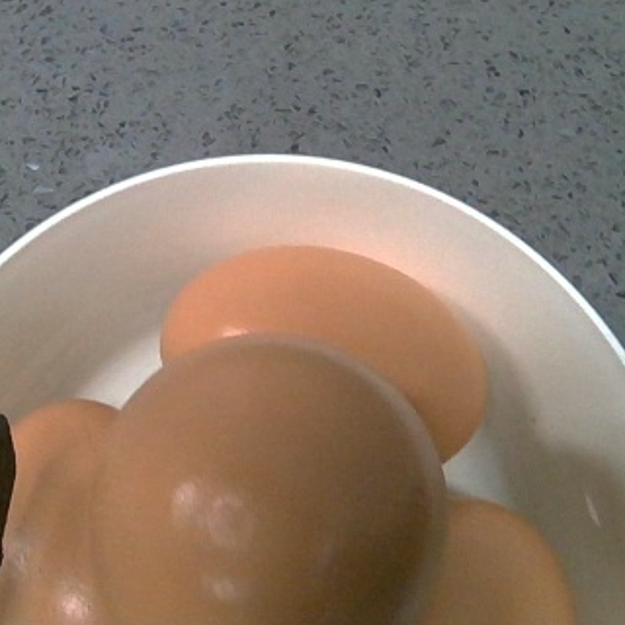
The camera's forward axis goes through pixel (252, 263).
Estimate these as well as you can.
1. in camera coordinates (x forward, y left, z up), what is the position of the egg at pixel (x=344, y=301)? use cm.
(12.6, -1.5, -0.6)
